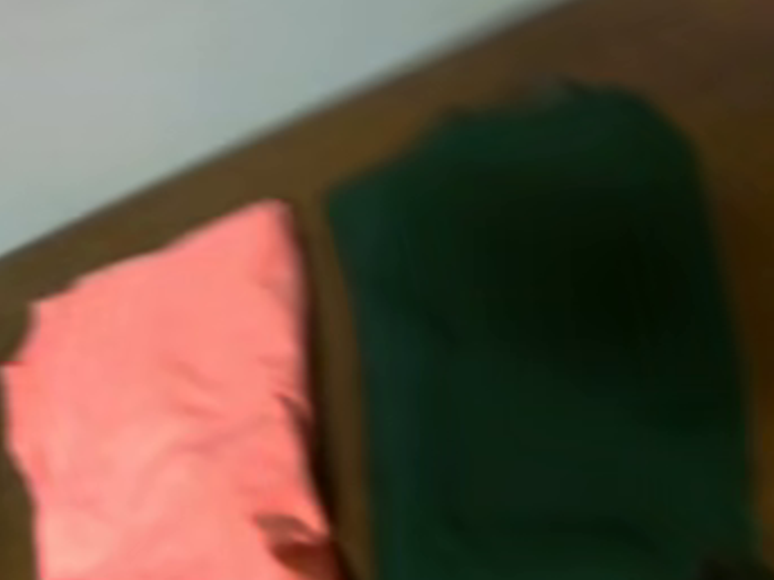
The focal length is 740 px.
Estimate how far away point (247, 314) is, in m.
0.402
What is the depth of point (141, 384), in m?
0.410
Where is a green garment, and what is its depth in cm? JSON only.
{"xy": [526, 247], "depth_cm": 33.2}
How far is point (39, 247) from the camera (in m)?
0.532
